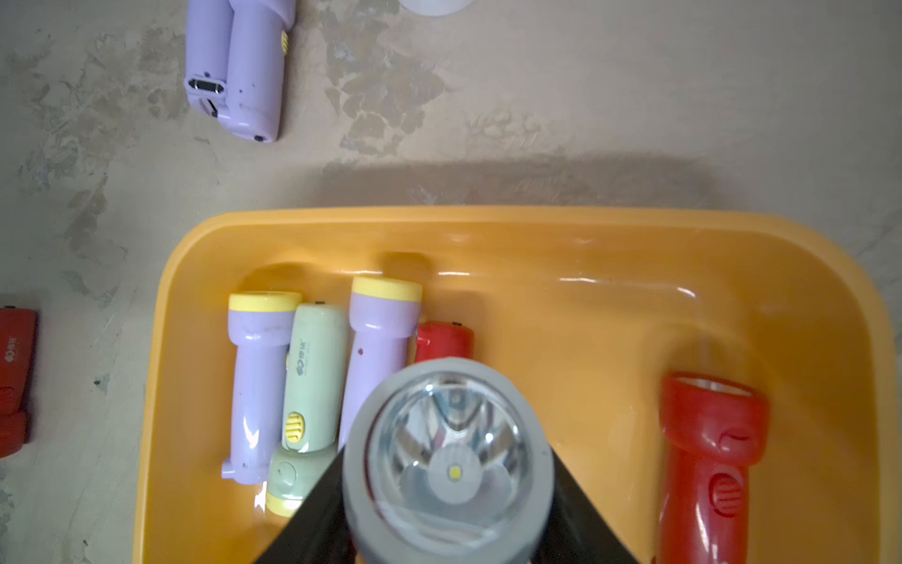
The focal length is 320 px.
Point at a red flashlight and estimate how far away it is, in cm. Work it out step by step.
Pixel: (443, 339)
Opposite edges: (416, 342), (474, 342)
Apparent span = 474 − 416 = 58 px
Physical span ≈ 3.7 cm
Depth = focal length × physical span / apparent span = 320 × 3.7 / 58 = 20.4 cm
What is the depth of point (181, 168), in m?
0.284
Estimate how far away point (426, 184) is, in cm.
23.8
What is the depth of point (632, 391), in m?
0.203
